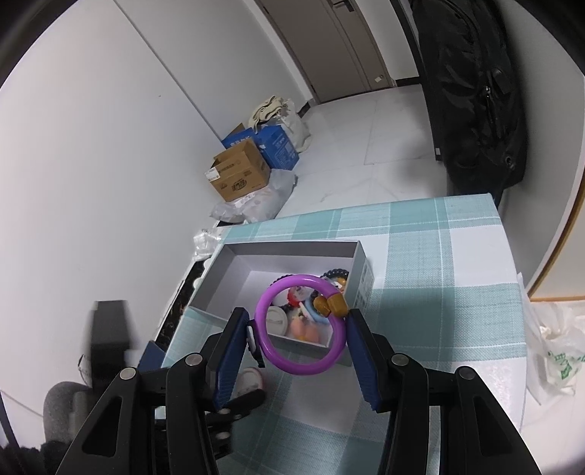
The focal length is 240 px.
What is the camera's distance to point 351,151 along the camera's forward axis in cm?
127.6

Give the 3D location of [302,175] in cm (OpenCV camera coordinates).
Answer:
(5.5, -36.3, 133.1)

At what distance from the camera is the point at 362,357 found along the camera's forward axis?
80 mm

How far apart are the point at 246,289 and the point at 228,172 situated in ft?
3.02

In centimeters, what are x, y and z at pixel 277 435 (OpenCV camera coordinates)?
(-1.5, 18.2, 16.0)

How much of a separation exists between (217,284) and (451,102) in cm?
44.1

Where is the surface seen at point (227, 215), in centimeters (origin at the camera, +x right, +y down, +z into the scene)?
(-33.5, -11.9, 118.8)

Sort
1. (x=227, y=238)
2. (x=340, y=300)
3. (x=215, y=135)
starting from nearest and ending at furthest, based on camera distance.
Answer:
1. (x=340, y=300)
2. (x=227, y=238)
3. (x=215, y=135)

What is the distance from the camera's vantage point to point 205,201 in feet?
3.94

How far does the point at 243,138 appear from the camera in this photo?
122.7cm

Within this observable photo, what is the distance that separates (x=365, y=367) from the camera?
0.248 feet

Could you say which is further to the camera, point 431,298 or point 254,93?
point 254,93

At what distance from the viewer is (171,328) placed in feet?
3.03

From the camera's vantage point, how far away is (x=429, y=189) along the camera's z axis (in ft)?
2.69

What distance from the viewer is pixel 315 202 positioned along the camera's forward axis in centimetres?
110.3

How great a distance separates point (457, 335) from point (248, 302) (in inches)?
9.65

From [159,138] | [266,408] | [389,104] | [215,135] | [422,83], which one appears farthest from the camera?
[389,104]

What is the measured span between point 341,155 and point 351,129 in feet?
1.19

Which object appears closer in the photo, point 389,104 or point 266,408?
point 266,408

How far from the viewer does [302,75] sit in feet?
6.61

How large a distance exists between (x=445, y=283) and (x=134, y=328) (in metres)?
1.13

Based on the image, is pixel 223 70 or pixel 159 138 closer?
pixel 159 138

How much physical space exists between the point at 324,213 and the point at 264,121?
1218 mm
